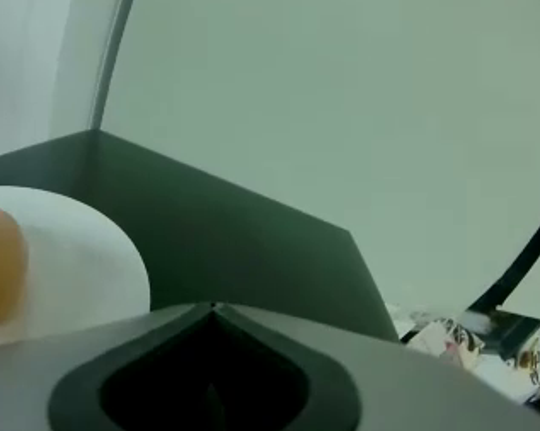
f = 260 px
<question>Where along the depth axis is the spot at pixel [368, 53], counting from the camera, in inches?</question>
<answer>22.2</answer>
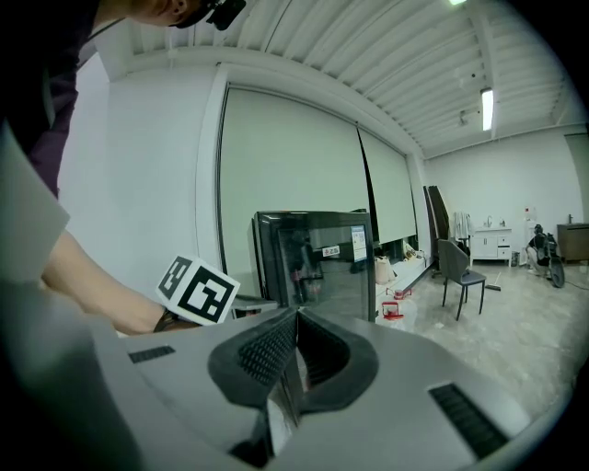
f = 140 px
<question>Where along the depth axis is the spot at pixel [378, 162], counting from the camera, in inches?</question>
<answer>75.3</answer>
